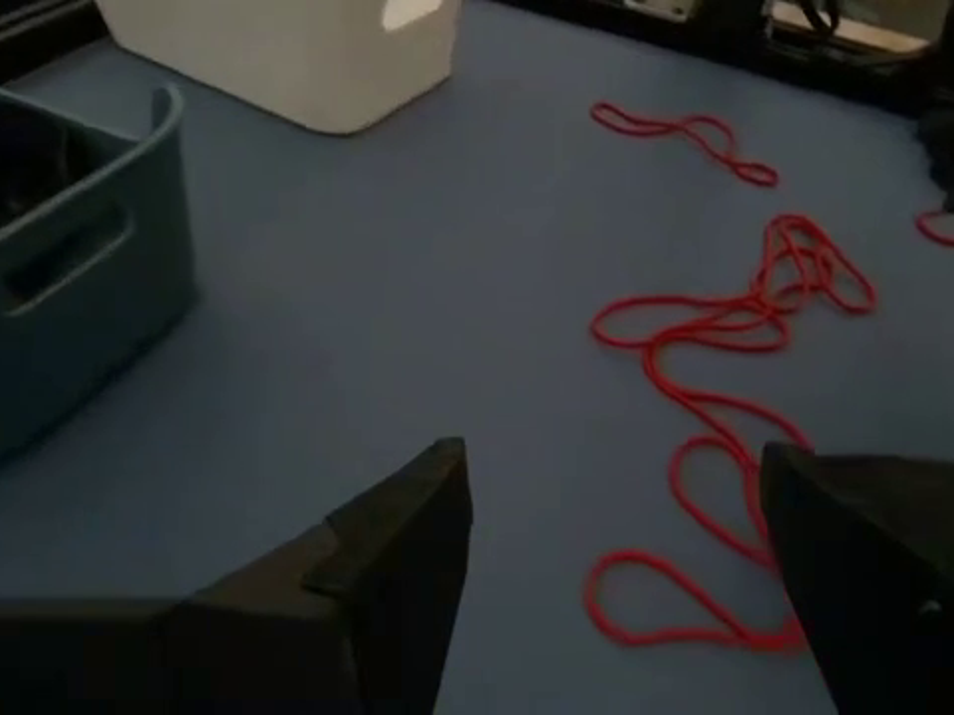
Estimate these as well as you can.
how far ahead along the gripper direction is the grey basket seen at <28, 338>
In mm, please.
79 millimeters forward.
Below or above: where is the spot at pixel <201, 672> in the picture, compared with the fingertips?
In the picture, the spot at pixel <201, 672> is below the fingertips.
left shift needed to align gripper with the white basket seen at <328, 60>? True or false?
true
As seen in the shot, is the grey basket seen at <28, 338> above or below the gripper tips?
In the shot, the grey basket seen at <28, 338> is above the gripper tips.
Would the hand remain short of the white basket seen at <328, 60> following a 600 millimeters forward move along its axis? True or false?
false
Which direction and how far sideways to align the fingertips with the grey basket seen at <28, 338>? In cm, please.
16.7 centimeters to the left, approximately.
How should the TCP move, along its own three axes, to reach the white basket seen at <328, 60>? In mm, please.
It's 128 millimeters to the left, 88 millimeters up and 253 millimeters forward.
